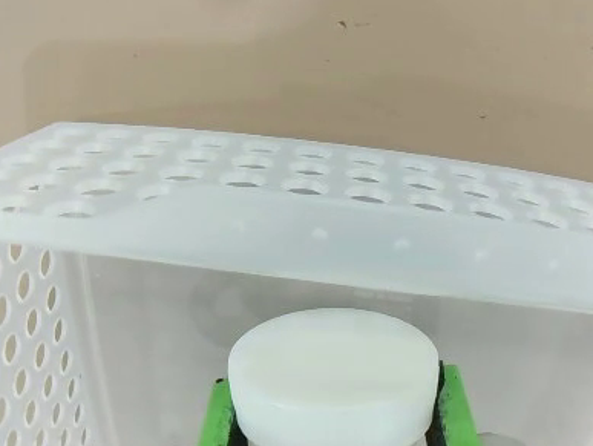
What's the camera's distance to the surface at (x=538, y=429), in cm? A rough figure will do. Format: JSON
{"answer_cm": 18}
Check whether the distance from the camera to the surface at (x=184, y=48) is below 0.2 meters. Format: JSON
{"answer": true}
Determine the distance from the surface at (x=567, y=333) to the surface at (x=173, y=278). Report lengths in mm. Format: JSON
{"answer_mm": 122}
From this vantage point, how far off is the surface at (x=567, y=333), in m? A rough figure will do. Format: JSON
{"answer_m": 0.16}
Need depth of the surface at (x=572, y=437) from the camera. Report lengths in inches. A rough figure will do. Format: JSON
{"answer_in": 7}
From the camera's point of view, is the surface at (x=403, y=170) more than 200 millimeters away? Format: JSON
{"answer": false}
